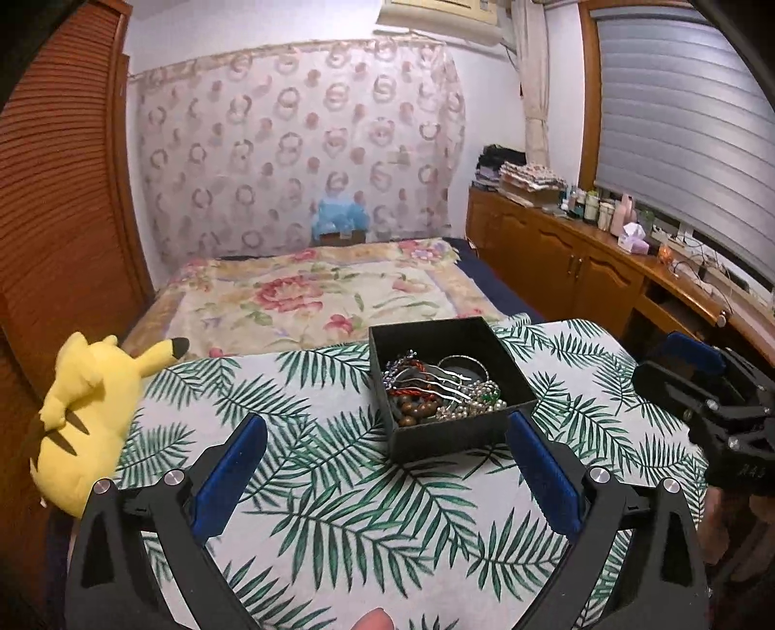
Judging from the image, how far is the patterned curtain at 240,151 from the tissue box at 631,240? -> 2.246 meters
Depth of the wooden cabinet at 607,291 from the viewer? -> 1.072 meters
